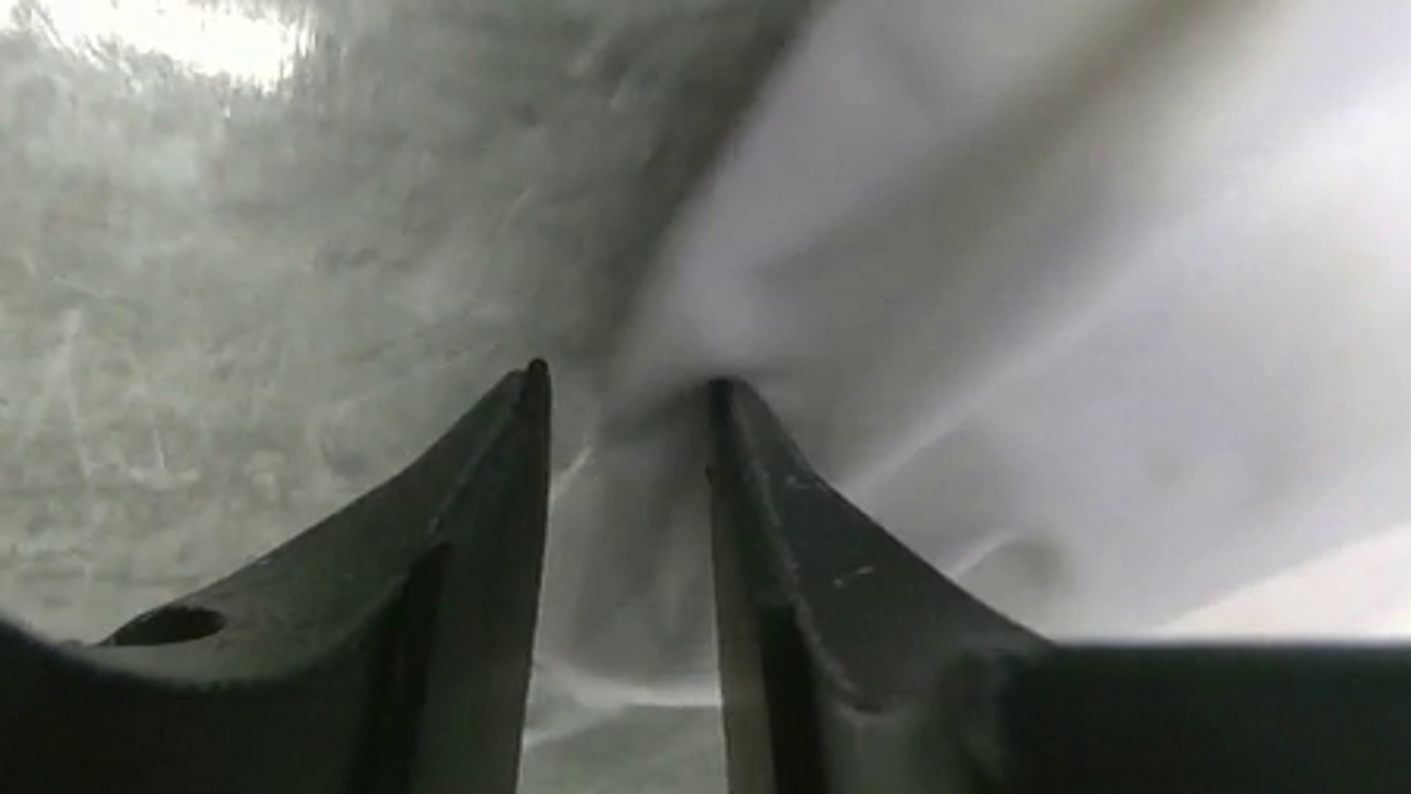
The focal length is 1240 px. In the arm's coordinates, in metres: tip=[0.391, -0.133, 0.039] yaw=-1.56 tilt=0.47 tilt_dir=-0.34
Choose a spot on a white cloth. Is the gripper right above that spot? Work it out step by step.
White cloth: at (1198, 231)
Going straight down, the gripper lands at: (606, 303)
Error right in the picture ≈ 0.078 m
Error up in the picture ≈ 0.012 m
Picture right, in the arm's axes = (cos(yaw), sin(yaw)) = (cos(-1.56), sin(-1.56)) = (0.011, -1.000)
Picture up, in the arm's axes = (-sin(yaw), cos(yaw)) = (1.000, 0.011)
Move = error right * picture right + error up * picture up = 0.078 * (0.011, -1.000) + 0.012 * (1.000, 0.011) = (0.013, -0.078) m
Goal = tip + move = (0.391, -0.133) + (0.013, -0.078) = (0.404, -0.211) m
Distance to move = sqrt(0.013^2 + (-0.078)^2) = 0.079 m
Lined up (within 0.02 m)? 0.079 >= 0.02, so no
